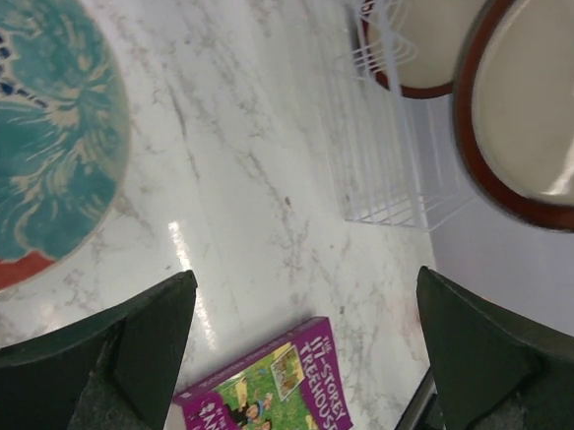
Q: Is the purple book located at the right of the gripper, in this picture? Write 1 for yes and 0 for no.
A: 0
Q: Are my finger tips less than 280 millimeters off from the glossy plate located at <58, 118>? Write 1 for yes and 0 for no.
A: 1
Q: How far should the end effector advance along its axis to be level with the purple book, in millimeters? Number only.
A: 15
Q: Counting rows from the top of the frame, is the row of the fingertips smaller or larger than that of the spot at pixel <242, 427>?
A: smaller
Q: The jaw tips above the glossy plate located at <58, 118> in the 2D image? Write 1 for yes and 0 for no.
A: 0
